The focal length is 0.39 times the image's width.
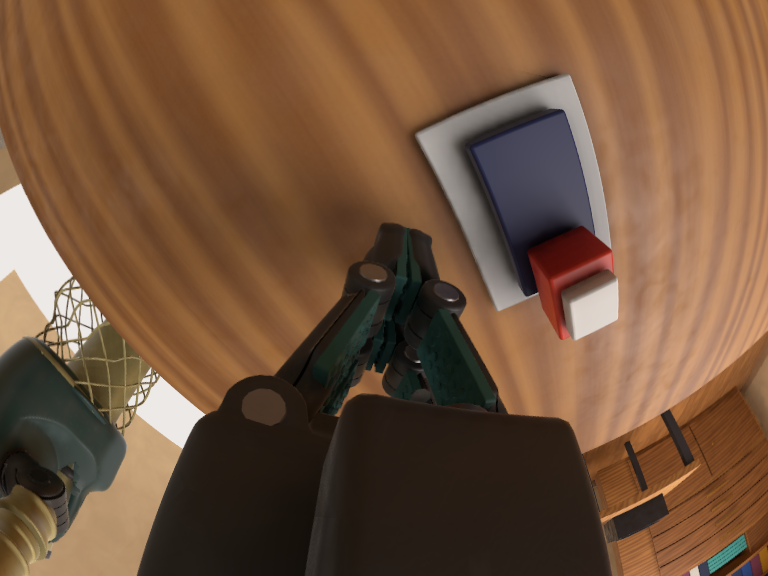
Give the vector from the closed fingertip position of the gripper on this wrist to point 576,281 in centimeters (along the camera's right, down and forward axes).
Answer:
(8.4, -0.3, -2.1)

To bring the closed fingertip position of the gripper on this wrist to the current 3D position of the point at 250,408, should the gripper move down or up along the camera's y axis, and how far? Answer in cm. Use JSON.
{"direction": "down", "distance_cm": 2.1}

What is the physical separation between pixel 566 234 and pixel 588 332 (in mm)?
51

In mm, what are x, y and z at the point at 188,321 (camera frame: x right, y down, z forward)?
(-166, 29, 213)

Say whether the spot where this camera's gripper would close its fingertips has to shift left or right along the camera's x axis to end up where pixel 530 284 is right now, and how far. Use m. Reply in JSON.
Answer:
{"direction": "right", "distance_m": 0.079}

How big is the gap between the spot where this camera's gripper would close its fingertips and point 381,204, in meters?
0.05

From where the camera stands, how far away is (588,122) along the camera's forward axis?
117 mm

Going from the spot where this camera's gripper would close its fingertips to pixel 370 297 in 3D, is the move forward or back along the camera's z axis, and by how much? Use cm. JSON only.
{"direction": "back", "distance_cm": 5.3}

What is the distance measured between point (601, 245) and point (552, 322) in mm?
50

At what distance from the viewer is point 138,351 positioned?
0.25 metres

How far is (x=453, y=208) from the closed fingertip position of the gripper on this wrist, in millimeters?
54

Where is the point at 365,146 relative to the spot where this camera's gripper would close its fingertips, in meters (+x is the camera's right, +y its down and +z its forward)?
(-0.012, -0.072, 0.001)

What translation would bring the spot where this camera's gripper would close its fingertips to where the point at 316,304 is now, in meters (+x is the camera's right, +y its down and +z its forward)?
(-0.048, 0.011, 0.058)

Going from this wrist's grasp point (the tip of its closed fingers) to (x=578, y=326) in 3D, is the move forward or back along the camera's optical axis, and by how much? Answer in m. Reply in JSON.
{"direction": "back", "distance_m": 0.020}

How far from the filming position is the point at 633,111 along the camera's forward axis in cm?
10.7

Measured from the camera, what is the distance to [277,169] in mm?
145

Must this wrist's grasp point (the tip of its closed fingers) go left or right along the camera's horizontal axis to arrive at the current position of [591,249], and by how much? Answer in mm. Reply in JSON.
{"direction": "right", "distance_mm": 93}

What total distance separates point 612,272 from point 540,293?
0.143 ft

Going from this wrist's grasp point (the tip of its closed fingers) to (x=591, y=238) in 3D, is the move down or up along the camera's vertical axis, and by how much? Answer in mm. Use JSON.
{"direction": "up", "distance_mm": 24}

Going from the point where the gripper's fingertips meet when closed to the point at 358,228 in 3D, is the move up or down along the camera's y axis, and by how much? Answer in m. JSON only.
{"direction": "up", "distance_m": 0.034}
